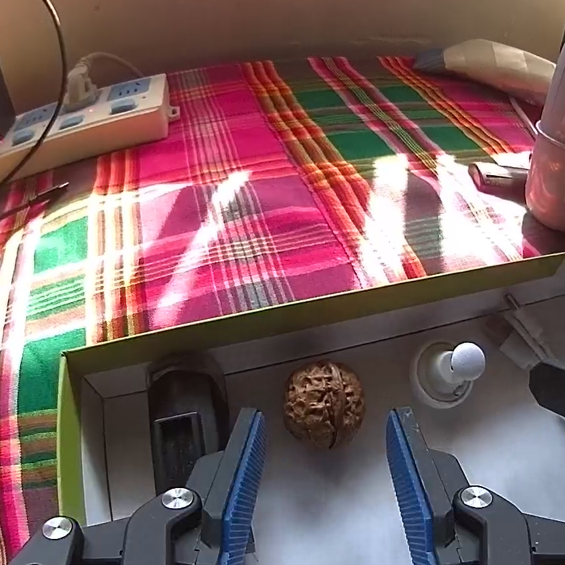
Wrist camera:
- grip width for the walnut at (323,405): 2.7 centimeters
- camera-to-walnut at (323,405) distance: 12.5 centimeters
